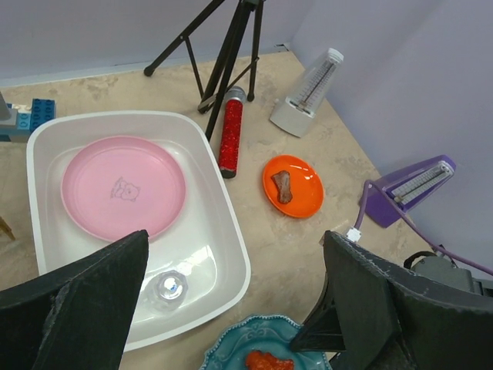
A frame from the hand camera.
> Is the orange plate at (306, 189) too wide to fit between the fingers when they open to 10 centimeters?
Yes.
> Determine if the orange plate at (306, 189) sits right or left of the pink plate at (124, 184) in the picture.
Right.
